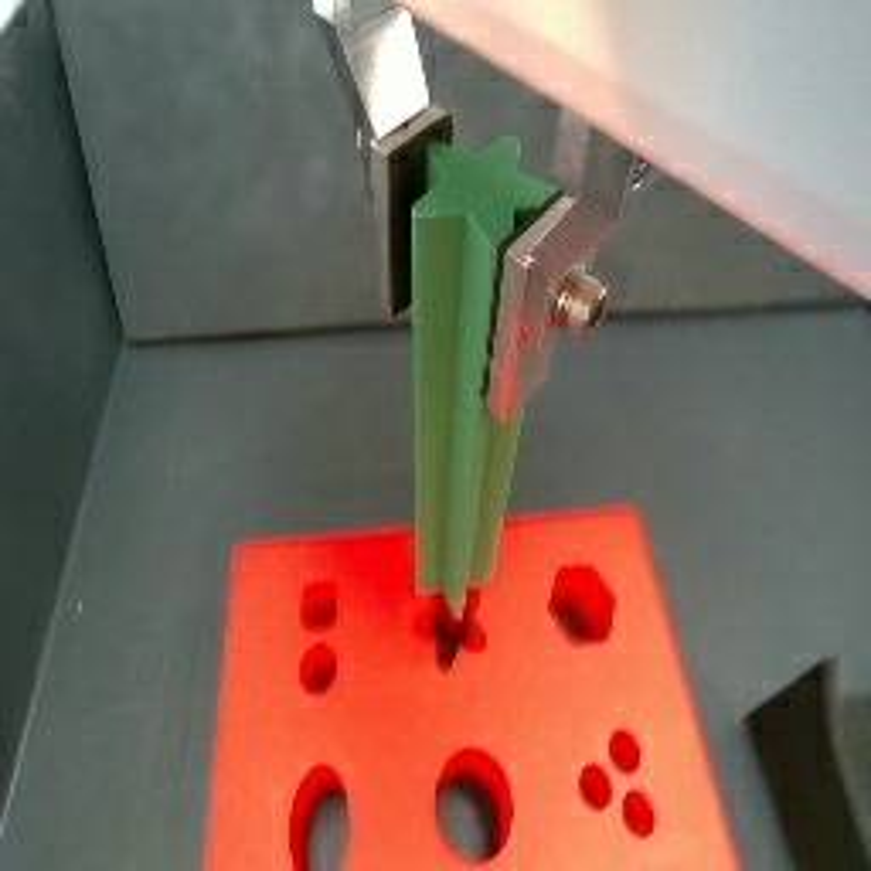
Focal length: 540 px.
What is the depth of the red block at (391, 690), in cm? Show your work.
Actual size ~ 23.0 cm
Edges: (222, 690), (688, 690)
Size in pixels = 688 - 222 = 466 px
Distance = focal length * actual size / size in pixels = 540 * 23.0 / 466 = 26.7 cm
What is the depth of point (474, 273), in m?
0.124
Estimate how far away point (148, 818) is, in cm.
27.4
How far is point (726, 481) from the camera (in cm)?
38.2
